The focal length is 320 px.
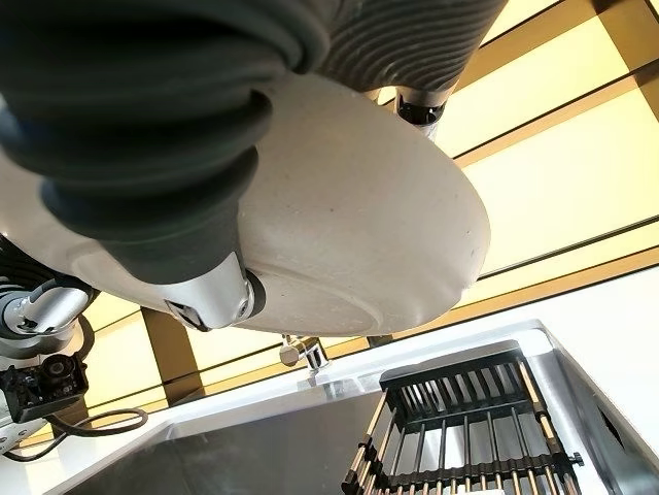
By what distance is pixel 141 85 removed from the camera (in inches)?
1.85

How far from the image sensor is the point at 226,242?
0.281 ft

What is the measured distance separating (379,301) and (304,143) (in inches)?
2.93

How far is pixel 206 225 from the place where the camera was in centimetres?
7.3

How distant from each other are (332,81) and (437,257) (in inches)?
2.74

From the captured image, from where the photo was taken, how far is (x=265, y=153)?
87mm

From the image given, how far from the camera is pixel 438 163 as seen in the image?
0.095 meters

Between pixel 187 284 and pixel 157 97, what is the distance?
2.13 inches

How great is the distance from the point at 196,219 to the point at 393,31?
0.065 m

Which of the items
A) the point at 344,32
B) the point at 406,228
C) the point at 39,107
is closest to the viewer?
the point at 39,107

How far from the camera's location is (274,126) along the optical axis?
0.082 metres

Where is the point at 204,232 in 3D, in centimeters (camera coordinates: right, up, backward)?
(-2.5, 0.7, -7.6)

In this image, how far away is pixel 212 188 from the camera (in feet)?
0.213

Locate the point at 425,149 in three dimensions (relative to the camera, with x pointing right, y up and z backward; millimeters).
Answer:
(32, 32, -92)

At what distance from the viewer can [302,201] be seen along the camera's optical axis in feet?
0.312

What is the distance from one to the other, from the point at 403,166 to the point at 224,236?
0.053 metres

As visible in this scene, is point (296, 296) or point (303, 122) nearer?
point (303, 122)

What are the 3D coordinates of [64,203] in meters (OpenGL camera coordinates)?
(-0.047, 0.011, -0.062)

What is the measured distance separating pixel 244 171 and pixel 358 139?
0.113 feet

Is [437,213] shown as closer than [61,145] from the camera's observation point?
No

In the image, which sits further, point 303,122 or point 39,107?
point 303,122

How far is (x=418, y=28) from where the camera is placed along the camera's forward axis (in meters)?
0.079

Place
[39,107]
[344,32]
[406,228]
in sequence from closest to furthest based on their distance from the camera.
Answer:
[39,107], [344,32], [406,228]
